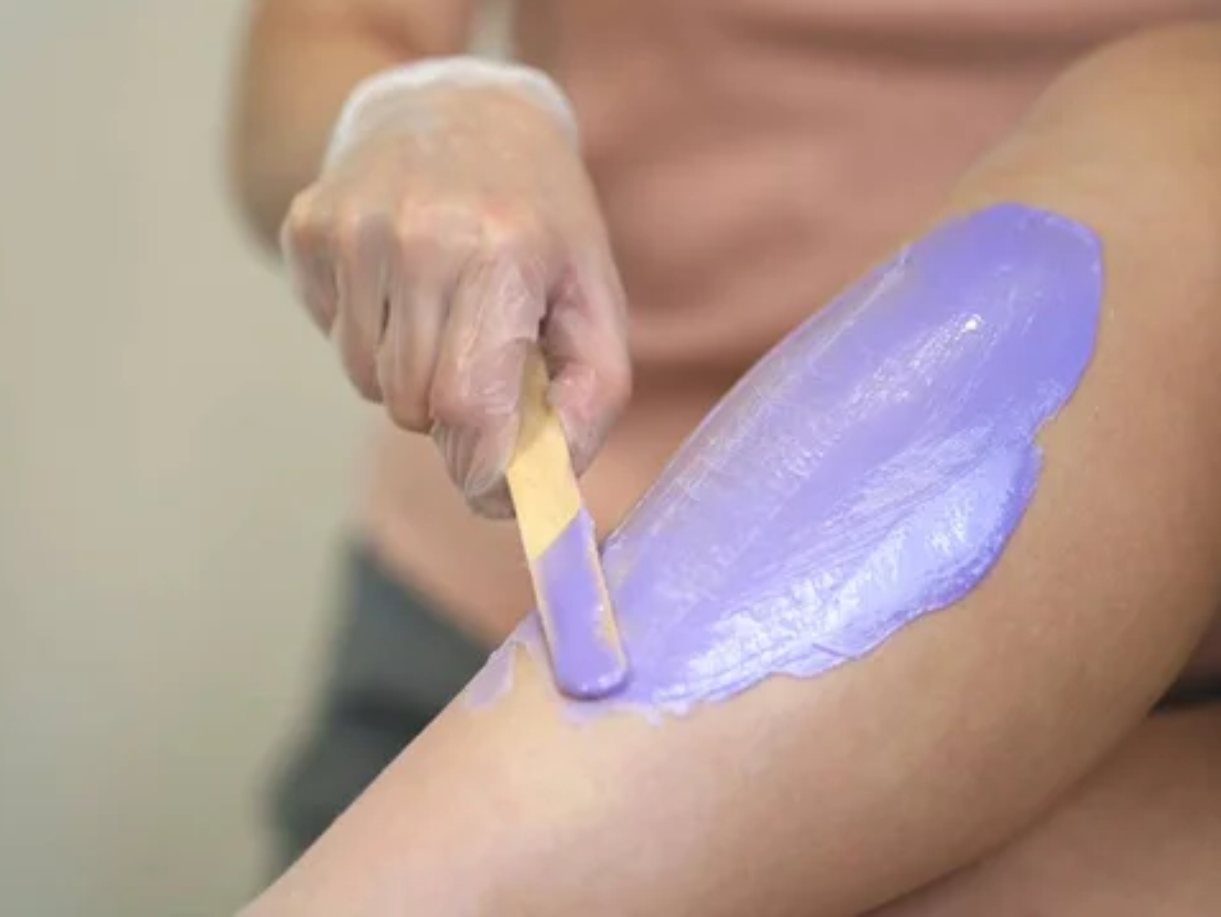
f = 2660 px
- Need to know if the wooden applicator stick is further from the camera than point (404, 685). Return JSON.
- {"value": false}
- Kindly provide the distance between point (1017, 16) and the wooden applicator stick seen at (563, 550). [mm] Return JSON.
- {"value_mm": 275}
- How far apart are point (1104, 287) and point (404, 685) in real space, point to point (mm)? Return JSON.
- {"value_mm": 371}
- is the camera less than 1000 millimeters away from point (1017, 16)
Return JSON.
- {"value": true}
- the depth at point (1033, 172) (mm)? Return JSON.
- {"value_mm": 727}
- what is distance of point (1104, 287) to the camera
[mm] Return JSON.
- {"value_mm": 700}
